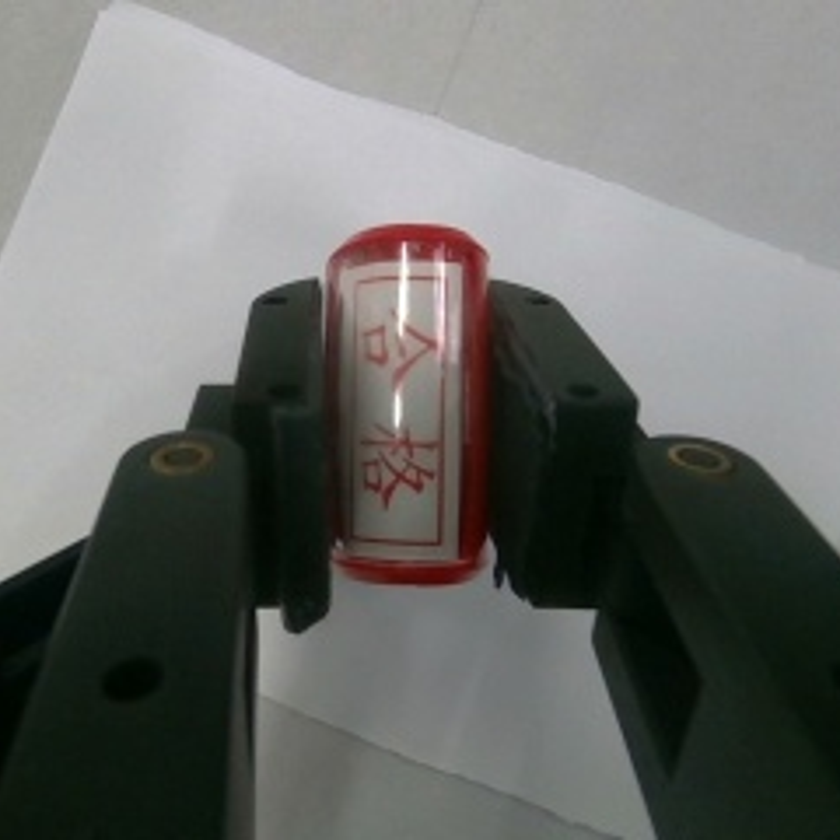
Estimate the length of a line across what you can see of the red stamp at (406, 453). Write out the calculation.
Real span ≈ 4.8 cm
Edges: (406, 225), (406, 582)
Span in pixels = 582 − 225 = 357 px
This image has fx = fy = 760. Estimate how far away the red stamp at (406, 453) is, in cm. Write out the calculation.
Distance from the camera = focal length × real span / span in pixels = 760 × 4.8 / 357 = 10.2 cm
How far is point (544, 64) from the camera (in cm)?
13.7
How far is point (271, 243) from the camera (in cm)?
13.3
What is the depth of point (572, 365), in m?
0.089
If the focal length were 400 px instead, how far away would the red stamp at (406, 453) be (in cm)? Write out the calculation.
Distance from the camera = focal length × real span / span in pixels = 400 × 4.8 / 357 = 5.4 cm
